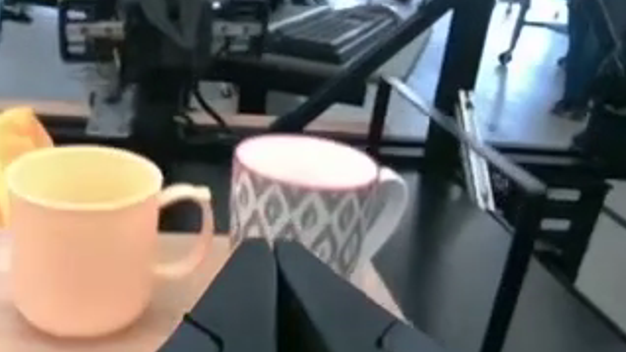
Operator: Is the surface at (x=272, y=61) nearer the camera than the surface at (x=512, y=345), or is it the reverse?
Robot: surface at (x=512, y=345)
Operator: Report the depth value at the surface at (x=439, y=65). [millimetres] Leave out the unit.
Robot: 840
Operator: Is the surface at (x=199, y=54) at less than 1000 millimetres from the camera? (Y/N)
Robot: Y
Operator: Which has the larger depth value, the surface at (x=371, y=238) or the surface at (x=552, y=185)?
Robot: surface at (x=552, y=185)
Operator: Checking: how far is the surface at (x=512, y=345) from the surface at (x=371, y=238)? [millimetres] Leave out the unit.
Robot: 173
